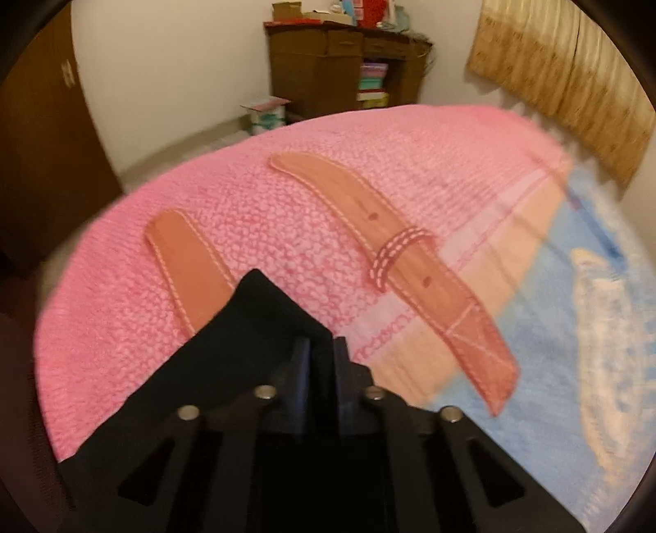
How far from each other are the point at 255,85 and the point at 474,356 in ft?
6.46

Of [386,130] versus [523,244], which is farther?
[386,130]

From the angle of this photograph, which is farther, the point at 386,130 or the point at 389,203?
the point at 386,130

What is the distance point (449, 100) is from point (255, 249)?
232.8 centimetres

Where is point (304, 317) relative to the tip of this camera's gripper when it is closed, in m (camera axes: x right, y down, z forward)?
(-0.008, -0.015, 0.003)

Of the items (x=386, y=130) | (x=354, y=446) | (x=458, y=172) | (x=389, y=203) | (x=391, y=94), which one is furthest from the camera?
(x=391, y=94)

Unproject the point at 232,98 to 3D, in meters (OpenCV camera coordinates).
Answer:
(-0.612, -1.270, 1.334)

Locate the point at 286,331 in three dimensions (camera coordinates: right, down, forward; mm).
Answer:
(-18, 28, 132)

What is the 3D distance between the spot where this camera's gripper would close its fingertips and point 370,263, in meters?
0.06

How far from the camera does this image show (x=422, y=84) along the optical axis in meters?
1.56

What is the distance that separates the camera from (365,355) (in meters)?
0.14

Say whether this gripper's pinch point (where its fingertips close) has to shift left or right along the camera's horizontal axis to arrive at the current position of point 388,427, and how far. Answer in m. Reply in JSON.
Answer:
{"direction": "right", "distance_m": 0.020}

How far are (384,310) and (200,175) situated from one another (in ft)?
0.71

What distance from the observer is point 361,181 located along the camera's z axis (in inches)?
7.46

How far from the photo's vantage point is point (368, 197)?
0.595ft

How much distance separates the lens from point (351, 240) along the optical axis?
164 mm

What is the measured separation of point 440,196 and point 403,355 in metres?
0.14

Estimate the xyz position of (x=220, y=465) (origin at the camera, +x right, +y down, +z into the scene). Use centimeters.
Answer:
(-2.4, 4.5, 4.5)

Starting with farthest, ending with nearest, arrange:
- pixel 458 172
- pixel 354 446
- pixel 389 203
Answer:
pixel 458 172
pixel 389 203
pixel 354 446

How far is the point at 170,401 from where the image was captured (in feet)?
0.36

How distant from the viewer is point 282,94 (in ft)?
4.56

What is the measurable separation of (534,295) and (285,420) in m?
0.23

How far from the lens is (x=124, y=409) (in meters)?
0.10

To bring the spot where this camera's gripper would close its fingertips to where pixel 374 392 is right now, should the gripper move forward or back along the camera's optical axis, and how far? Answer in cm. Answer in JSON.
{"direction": "back", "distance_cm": 5.3}

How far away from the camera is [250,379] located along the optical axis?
4.80 inches

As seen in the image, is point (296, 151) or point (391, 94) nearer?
point (296, 151)

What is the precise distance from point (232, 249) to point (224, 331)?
0.06m
